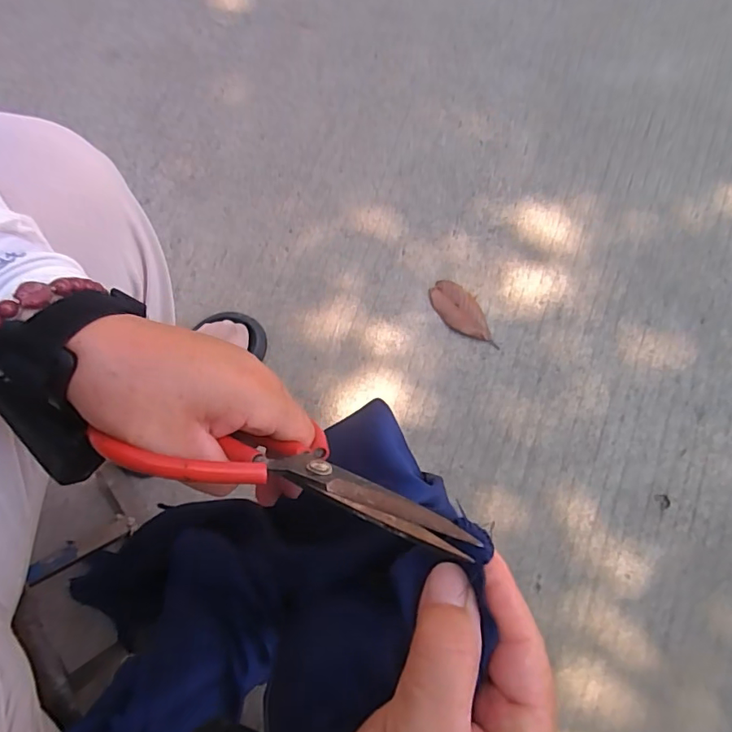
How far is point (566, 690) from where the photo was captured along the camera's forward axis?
0.662 meters

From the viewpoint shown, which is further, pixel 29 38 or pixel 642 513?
pixel 29 38

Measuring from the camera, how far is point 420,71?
0.881 metres

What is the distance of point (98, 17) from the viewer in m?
0.926

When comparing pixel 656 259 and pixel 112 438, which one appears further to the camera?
pixel 656 259

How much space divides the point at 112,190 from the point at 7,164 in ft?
0.194

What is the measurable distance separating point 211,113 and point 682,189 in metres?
0.808

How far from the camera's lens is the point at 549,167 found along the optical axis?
819 mm

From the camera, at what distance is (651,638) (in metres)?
0.673

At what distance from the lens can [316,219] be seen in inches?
31.76

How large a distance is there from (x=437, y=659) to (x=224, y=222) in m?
0.787

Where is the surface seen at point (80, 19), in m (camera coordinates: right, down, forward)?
(-0.530, -0.644, 0.920)

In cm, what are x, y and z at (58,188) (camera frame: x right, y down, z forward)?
(-19.6, -11.3, 31.5)

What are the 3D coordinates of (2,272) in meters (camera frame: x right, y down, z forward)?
(-0.160, -0.041, 0.217)

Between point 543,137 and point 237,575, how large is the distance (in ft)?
2.644

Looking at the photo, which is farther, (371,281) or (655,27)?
(655,27)

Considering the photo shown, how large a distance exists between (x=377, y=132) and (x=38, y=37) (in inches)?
26.32

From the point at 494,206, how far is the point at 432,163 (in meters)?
0.132

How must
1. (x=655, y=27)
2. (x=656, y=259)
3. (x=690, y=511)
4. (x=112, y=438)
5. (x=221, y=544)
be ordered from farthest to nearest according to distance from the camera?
(x=655, y=27) > (x=656, y=259) > (x=690, y=511) > (x=221, y=544) > (x=112, y=438)

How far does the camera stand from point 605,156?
83.0 centimetres

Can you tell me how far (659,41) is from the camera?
0.876 m

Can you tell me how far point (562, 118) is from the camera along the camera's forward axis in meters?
0.878

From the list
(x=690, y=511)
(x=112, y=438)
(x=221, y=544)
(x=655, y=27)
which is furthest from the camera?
(x=655, y=27)
